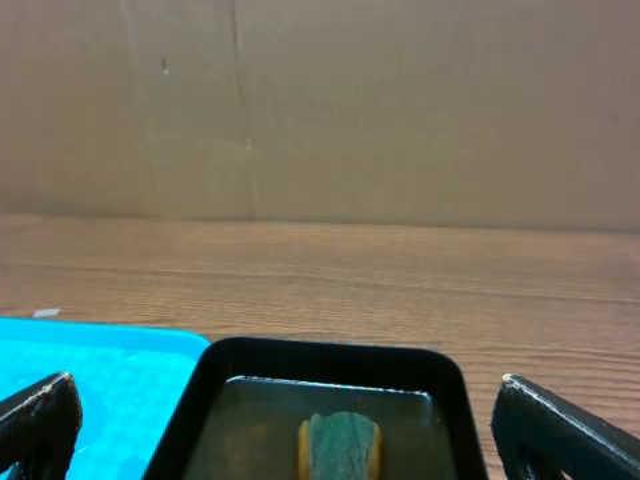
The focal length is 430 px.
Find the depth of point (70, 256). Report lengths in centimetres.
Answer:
Around 55.6 cm.
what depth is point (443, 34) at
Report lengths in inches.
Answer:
It's 20.2 in away.
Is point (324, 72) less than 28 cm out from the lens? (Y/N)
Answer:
N
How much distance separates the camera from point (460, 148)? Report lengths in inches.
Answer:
Around 22.6 in.
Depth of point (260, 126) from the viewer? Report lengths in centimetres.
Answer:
The depth is 58.5 cm.
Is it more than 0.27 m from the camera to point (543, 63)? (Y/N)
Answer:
Y
